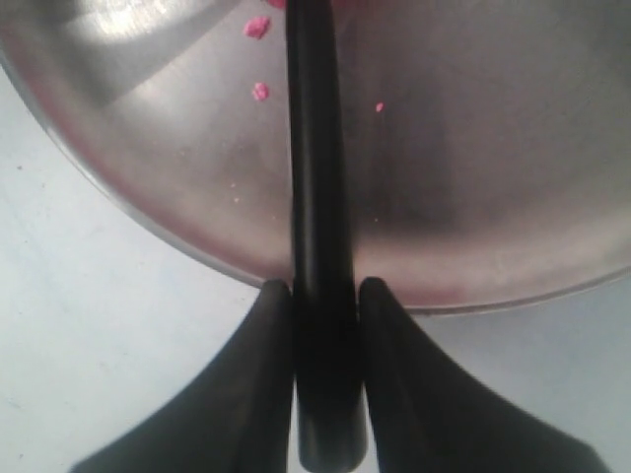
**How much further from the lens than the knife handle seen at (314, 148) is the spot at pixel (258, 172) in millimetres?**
29 mm behind.

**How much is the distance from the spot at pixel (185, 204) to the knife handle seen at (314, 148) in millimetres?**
roughly 52 mm

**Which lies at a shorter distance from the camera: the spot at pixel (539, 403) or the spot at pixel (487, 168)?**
Should be the spot at pixel (487, 168).

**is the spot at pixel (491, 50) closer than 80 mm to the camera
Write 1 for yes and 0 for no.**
0

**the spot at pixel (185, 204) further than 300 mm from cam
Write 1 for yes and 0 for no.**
0

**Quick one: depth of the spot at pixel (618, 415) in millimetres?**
Roughly 159 mm from the viewpoint.

